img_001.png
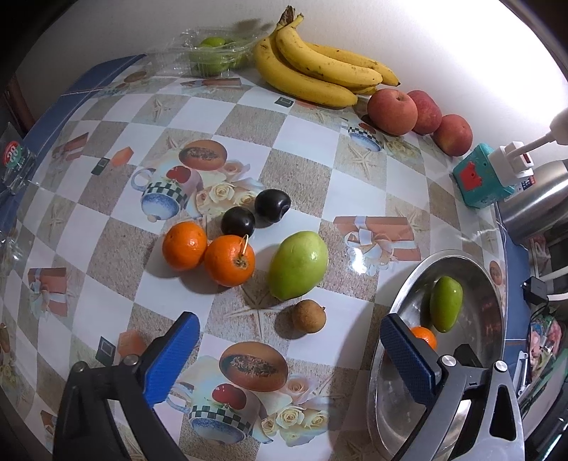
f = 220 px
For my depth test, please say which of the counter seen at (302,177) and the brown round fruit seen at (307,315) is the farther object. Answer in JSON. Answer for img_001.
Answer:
{"answer": "counter"}
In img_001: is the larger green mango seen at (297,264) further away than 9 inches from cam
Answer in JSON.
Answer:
{"answer": false}
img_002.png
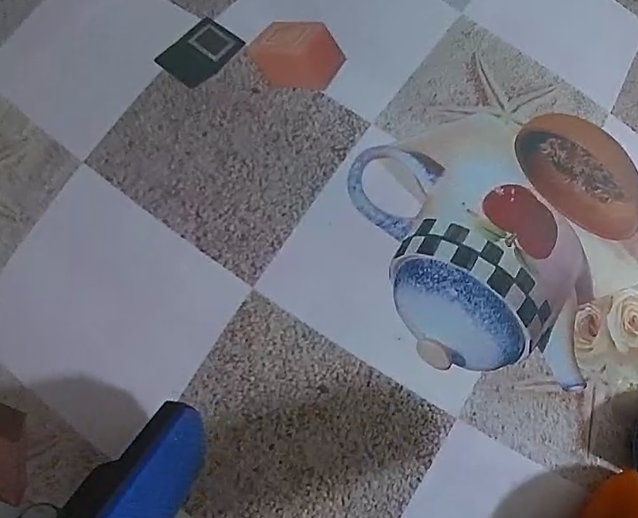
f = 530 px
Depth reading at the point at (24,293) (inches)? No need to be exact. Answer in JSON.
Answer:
{"answer_in": 5}
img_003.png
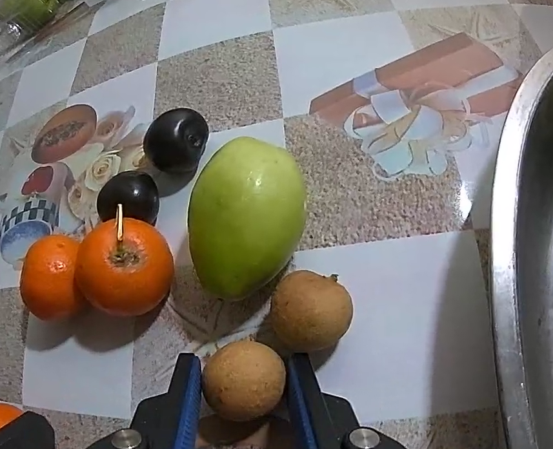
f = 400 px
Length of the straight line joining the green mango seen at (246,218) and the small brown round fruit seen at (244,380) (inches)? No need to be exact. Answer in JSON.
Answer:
{"answer_in": 2}
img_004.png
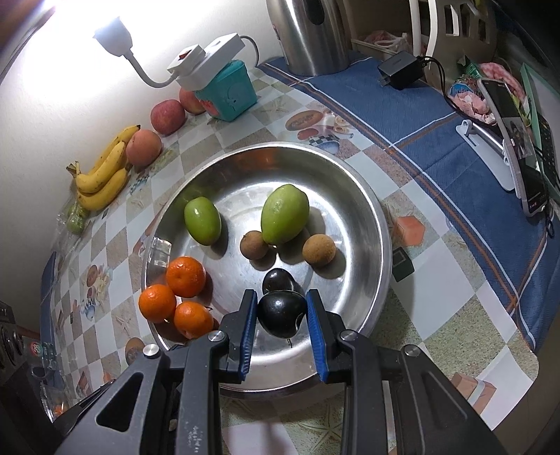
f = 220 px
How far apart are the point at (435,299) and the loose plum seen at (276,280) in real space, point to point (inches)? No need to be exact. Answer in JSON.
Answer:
{"answer_in": 5}
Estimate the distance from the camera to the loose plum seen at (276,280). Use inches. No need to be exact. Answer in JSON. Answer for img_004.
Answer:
{"answer_in": 6}
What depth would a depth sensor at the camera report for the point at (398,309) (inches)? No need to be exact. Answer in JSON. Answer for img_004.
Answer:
{"answer_in": 6}
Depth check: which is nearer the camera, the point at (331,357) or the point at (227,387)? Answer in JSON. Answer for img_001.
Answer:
{"answer": "point at (227,387)"}
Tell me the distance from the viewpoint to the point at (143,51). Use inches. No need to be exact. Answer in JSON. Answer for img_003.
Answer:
{"answer_in": 8}
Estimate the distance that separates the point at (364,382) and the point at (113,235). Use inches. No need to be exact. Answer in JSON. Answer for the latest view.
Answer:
{"answer_in": 15}
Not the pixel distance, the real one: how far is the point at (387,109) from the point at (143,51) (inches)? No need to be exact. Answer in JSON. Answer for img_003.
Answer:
{"answer_in": 6}
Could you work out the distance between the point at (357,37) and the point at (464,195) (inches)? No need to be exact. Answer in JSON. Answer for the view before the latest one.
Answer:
{"answer_in": 4}
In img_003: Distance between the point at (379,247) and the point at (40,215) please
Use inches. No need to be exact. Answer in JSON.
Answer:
{"answer_in": 7}
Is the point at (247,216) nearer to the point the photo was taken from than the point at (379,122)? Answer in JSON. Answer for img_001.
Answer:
{"answer": true}
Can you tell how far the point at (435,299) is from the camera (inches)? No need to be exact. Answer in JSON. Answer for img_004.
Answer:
{"answer_in": 5}
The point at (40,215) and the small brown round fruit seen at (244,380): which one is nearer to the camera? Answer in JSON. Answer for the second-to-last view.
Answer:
{"answer": "small brown round fruit seen at (244,380)"}
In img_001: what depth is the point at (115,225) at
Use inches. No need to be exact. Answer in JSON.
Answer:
{"answer_in": 6}
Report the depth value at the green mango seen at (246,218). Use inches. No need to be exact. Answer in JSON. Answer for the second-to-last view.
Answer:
{"answer_in": 5}
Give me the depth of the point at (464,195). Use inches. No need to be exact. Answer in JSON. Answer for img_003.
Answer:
{"answer_in": 5}
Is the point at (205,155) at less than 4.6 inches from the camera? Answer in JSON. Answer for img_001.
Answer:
{"answer": false}
